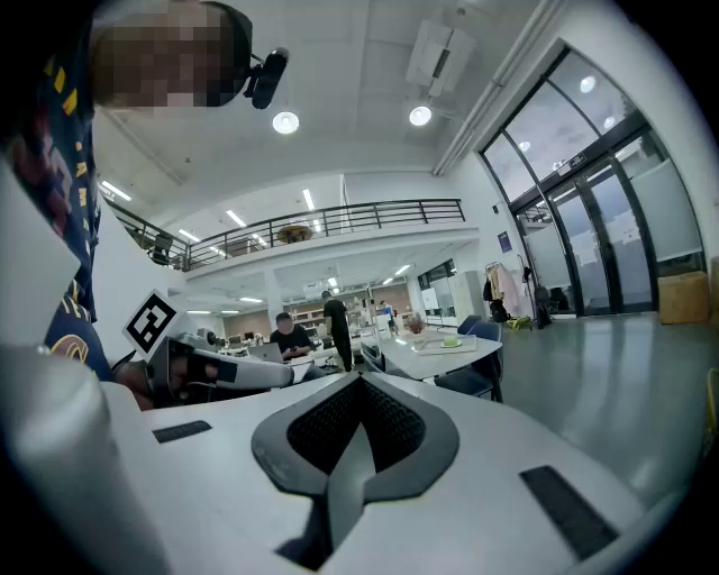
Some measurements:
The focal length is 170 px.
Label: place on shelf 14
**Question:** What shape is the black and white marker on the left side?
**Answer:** It is a square, tilted so that it looks like a diamond.

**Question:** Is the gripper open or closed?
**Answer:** It looks closed, with the tips together.

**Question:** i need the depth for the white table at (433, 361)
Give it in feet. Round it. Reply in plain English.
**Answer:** The distance between the camera and the white table at (433, 361) comes out to 3 ft.

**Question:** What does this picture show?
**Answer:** A wide-angle view from a gripper over a white surface shows a bright open office with people, tables, an upper balcony and tall glass doors.

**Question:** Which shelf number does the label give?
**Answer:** The label gives shelf 14.

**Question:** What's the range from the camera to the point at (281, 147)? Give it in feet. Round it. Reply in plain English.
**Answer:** The point at (281, 147) sits 11 ft from the camera.

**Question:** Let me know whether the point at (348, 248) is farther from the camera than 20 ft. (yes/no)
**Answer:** no

